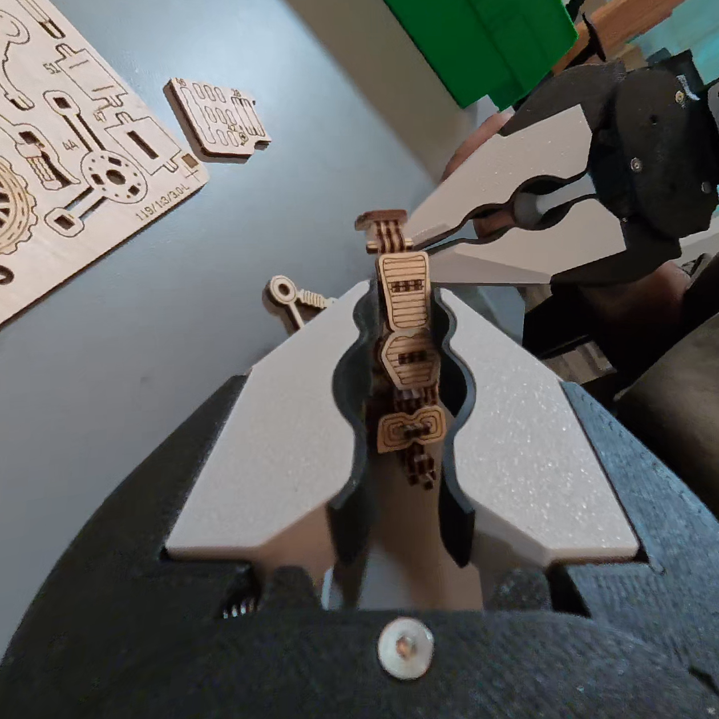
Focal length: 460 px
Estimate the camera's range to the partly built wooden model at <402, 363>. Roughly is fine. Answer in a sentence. The estimated depth of the partly built wooden model at <402, 363> from the camera is 14 cm.
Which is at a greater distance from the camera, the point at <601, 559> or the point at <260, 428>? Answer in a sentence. Of the two, the point at <601, 559> and the point at <260, 428>, the farther is the point at <260, 428>.
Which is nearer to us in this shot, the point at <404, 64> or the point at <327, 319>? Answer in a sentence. Weighing the point at <404, 64> against the point at <327, 319> for camera distance, the nearer is the point at <327, 319>.
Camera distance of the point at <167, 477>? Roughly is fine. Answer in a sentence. The point at <167, 477> is at a depth of 8 cm.
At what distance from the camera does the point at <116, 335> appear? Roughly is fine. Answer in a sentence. The camera depth at the point at <116, 335> is 12 cm.
